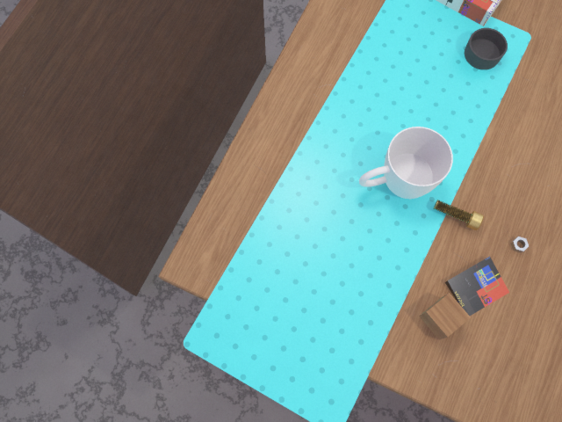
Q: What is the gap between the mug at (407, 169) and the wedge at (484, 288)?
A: about 11.9 cm
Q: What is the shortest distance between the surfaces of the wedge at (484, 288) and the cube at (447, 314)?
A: about 1.1 cm
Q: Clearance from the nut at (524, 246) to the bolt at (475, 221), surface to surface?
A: about 5.2 cm
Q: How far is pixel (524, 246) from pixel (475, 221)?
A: about 8.0 cm
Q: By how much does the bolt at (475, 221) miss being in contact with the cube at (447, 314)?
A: about 10.8 cm
